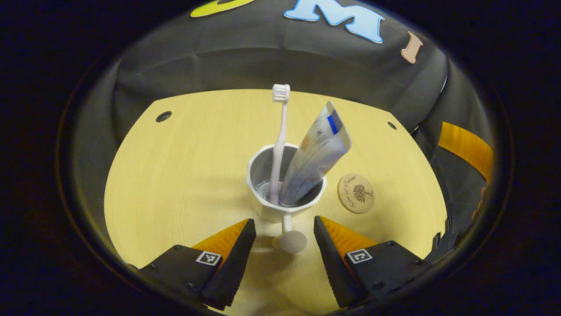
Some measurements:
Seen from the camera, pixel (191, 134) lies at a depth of 0.27 m.
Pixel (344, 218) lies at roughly 0.22 m from the camera.
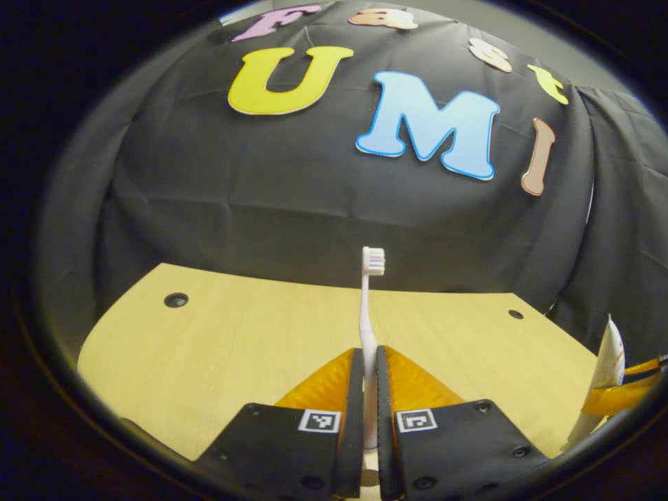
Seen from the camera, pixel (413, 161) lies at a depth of 0.51 m.
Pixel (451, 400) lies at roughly 0.06 m from the camera.
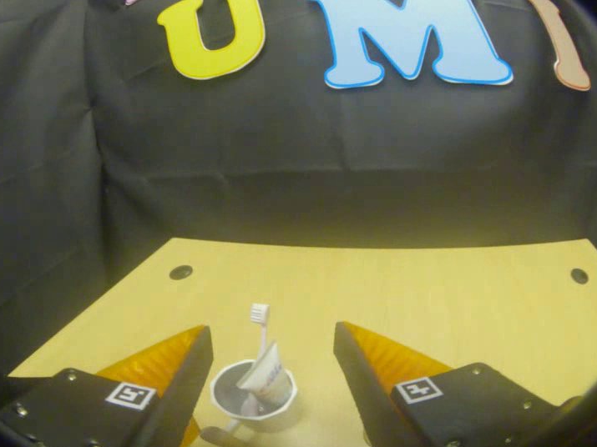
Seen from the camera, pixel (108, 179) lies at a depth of 0.77 m.
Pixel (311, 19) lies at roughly 0.39 m from the camera.
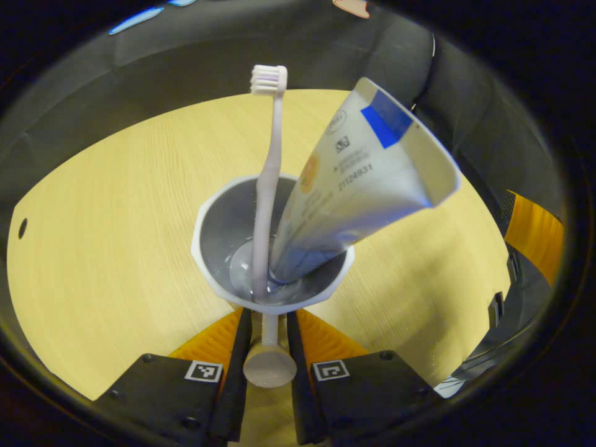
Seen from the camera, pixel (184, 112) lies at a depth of 0.27 m.
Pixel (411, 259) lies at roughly 0.21 m from the camera.
